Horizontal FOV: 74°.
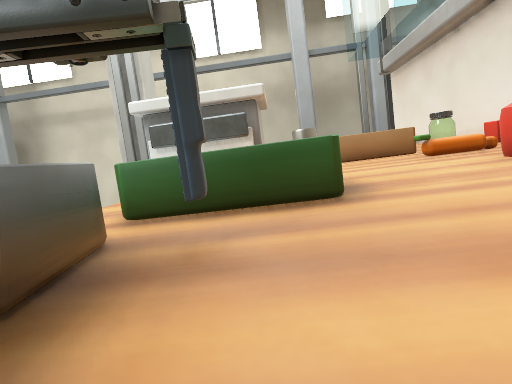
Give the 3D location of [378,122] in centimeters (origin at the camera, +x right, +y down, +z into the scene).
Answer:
(114.3, -64.8, 319.4)

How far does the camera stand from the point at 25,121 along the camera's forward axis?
12.674 ft

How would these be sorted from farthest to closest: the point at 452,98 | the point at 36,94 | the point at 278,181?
the point at 36,94
the point at 452,98
the point at 278,181

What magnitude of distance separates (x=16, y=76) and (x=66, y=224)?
15.109 feet

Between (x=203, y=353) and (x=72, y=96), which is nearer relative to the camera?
(x=203, y=353)

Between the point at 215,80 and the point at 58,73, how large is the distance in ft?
5.657

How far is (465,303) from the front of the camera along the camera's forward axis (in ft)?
0.270

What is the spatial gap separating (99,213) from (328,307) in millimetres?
156

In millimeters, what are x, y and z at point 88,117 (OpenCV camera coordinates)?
(-1866, -830, 3814)

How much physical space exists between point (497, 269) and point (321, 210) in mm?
131

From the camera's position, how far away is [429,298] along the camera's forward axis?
8.7 centimetres

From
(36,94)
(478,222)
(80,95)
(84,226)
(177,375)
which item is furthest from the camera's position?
(80,95)

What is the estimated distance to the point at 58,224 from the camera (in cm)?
15.1

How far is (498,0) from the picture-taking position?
97.0 centimetres

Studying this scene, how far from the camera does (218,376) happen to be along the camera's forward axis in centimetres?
6.7

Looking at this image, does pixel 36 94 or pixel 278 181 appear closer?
pixel 278 181

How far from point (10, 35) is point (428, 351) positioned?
0.192 metres

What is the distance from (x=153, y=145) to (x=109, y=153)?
2.269 metres

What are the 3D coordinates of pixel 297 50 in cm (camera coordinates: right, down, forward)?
(38.4, -130.8, 316.6)

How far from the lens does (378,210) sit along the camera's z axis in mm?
204

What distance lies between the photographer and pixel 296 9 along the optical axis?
3.126 metres

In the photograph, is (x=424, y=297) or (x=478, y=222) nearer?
(x=424, y=297)

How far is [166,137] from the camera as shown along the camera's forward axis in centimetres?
185.3
